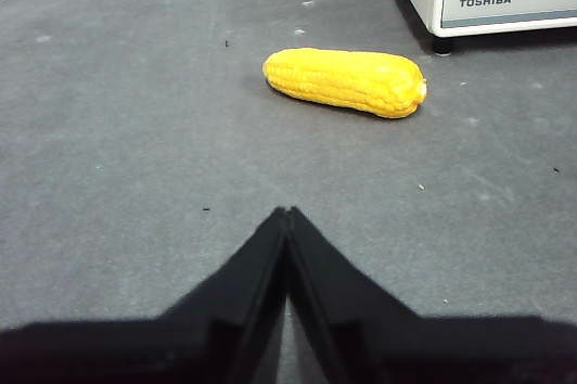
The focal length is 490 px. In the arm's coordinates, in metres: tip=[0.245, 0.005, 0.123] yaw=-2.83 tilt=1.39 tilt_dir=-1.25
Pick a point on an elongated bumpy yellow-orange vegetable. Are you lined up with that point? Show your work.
Elongated bumpy yellow-orange vegetable: pixel (384, 85)
Spot straight below the gripper: below the image
Gap right in the image ~ 0.063 m
Gap up in the image ~ 0.217 m
Image right, in the arm's axes = (cos(yaw), sin(yaw)) = (cos(-2.83), sin(-2.83)) = (-0.952, -0.307)
Image up, in the arm's axes = (-sin(yaw), cos(yaw)) = (0.307, -0.952)
Move = gap right * image right + gap up * image up = 0.063 * (-0.952, -0.307) + 0.217 * (0.307, -0.952) = (0.007, -0.226) m
New position = tip + move = (0.245, 0.005) + (0.007, -0.226) = (0.252, -0.221) m
Distance to move = sqrt(0.007**2 + (-0.226)**2) = 0.226 m
Lined up (within 0.02 m)? 0.226 >= 0.02, so no
